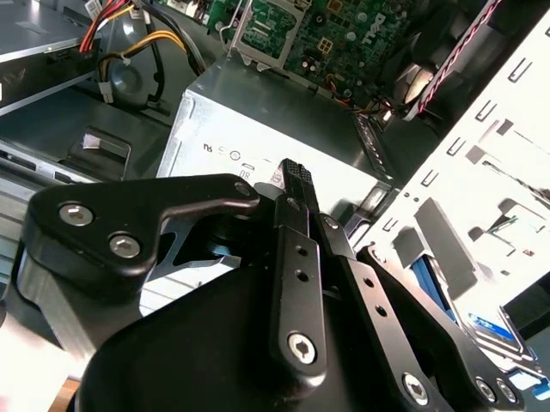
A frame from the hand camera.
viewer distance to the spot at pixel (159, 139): 328 millimetres
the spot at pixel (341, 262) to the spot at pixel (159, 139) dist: 275 millimetres
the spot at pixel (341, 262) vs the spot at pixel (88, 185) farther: The spot at pixel (341, 262)
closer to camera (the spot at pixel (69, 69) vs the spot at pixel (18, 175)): The spot at pixel (18, 175)
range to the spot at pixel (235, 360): 65 millimetres
